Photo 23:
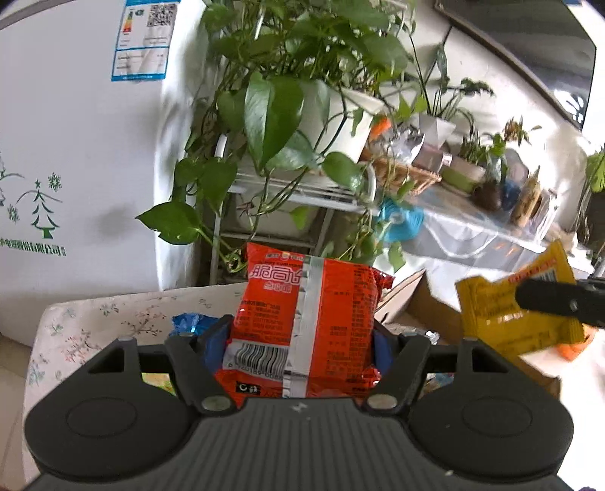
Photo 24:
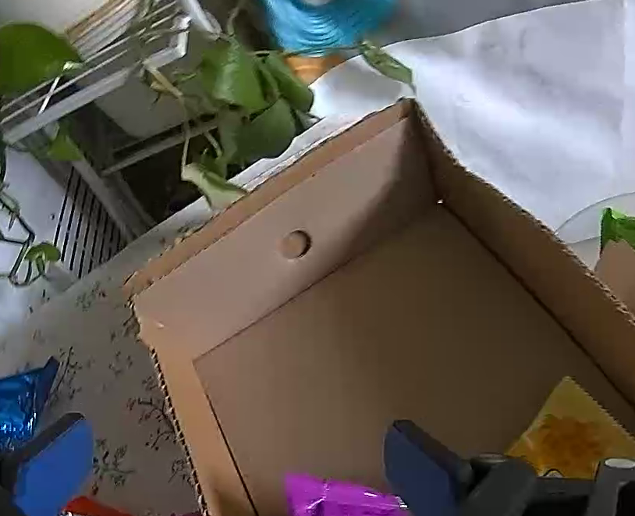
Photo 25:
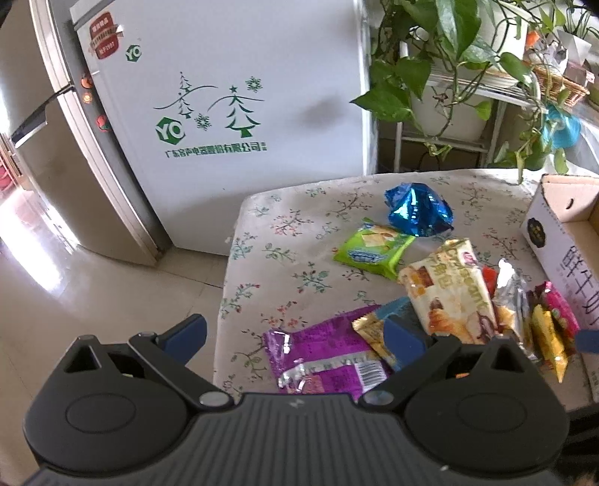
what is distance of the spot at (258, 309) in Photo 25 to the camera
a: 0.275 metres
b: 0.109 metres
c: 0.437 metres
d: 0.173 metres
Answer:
a
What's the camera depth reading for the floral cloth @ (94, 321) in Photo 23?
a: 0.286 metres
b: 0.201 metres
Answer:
a
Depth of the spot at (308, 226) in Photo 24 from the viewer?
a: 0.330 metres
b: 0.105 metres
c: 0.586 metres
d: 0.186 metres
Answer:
a
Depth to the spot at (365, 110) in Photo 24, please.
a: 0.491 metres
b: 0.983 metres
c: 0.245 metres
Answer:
a
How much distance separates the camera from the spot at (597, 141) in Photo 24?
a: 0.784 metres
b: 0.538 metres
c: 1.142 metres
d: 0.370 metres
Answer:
b
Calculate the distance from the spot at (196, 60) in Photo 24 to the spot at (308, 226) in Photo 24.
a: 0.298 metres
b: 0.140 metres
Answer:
b
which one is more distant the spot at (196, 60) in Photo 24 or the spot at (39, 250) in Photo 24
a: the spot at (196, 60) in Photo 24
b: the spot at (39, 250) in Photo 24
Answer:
b
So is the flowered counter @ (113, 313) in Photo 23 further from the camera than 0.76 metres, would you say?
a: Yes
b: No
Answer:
b
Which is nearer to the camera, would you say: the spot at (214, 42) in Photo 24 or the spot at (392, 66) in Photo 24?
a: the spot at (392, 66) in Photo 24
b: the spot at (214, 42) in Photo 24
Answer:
b
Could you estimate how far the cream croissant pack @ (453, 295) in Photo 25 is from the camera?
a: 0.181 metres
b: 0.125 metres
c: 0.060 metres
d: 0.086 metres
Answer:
a
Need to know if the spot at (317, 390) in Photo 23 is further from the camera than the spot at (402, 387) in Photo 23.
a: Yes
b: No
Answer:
a
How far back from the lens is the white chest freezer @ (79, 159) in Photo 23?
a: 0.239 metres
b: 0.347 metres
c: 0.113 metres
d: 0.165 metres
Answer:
a
